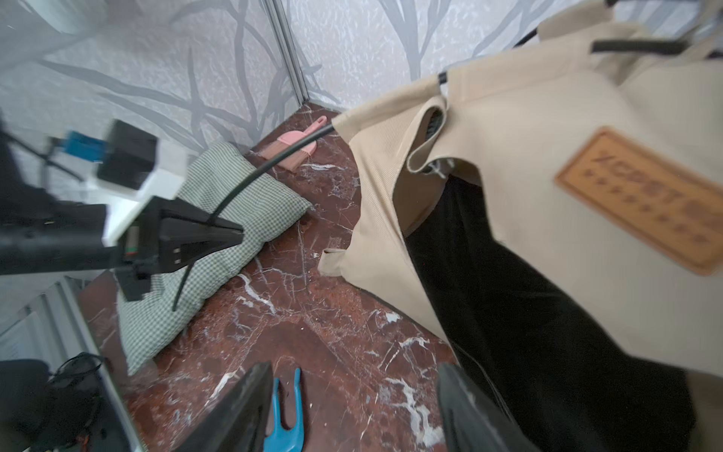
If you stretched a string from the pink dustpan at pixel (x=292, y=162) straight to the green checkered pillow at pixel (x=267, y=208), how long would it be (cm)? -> 17.3
